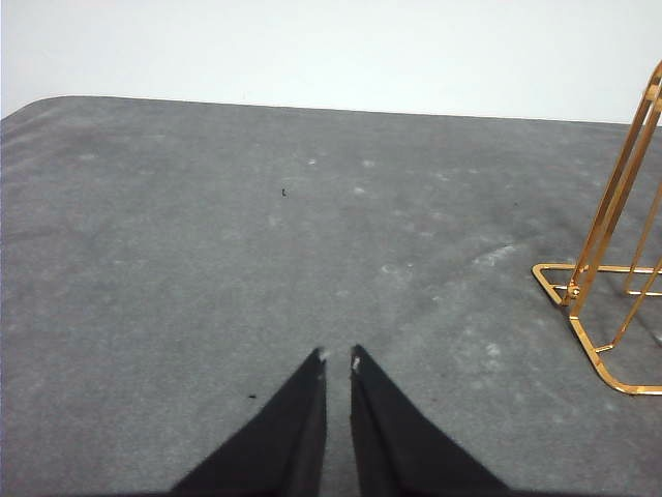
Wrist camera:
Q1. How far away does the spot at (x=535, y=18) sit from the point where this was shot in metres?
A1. 0.655 m

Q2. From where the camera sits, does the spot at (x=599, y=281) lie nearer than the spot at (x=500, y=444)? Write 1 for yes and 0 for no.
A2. 0

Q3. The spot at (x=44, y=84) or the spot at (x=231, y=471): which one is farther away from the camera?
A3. the spot at (x=44, y=84)

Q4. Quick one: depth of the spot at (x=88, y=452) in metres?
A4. 0.224 m

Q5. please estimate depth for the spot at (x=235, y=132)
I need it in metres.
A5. 0.600 m

